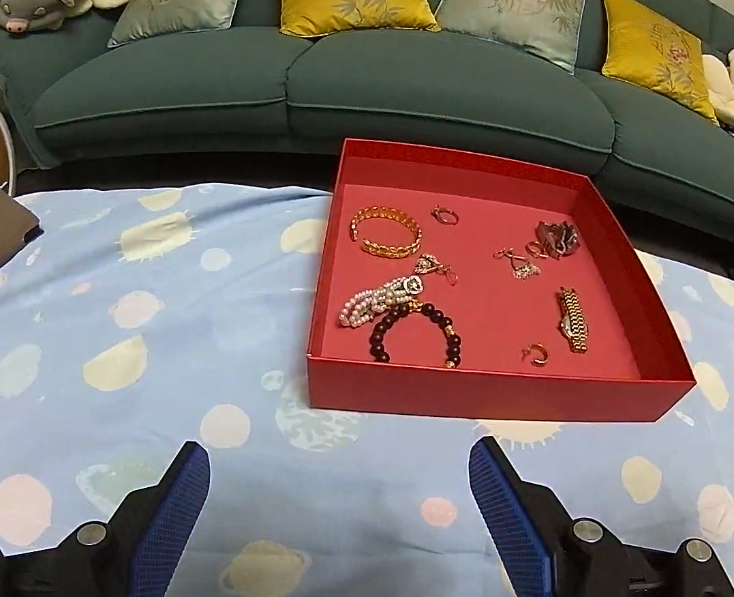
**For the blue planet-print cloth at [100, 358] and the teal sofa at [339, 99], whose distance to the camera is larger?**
The teal sofa

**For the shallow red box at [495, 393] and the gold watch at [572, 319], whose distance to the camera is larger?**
The gold watch

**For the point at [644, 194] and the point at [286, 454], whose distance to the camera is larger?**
The point at [644, 194]

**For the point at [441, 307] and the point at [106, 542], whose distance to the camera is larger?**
The point at [441, 307]

